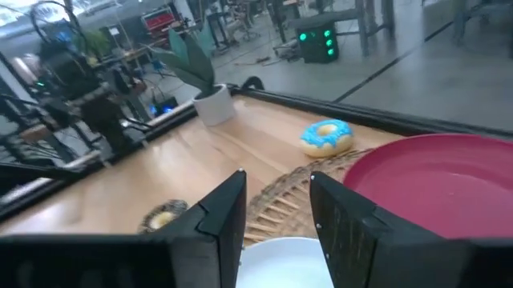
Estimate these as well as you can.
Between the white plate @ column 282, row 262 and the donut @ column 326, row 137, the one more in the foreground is the white plate.
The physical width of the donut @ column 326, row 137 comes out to 8.1 centimetres.
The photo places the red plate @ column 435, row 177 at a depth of 28.5 centimetres.
